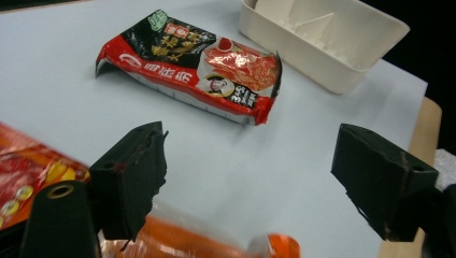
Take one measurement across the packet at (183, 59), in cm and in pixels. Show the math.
True size ≈ 19.7 cm
Edge pixels: (115, 37), (278, 92)
Size in pixels = √((278 - 115)² + (92 - 37)²) = 172 px
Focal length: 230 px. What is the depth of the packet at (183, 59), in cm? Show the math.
Depth = focal length · true size / size in pixels = 230 · 19.7 / 172 = 26.3 cm
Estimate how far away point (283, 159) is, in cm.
24.6
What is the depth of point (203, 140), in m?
0.238
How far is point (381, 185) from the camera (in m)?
0.071
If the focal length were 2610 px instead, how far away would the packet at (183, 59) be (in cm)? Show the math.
Depth = focal length · true size / size in pixels = 2610 · 19.7 / 172 = 298.9 cm
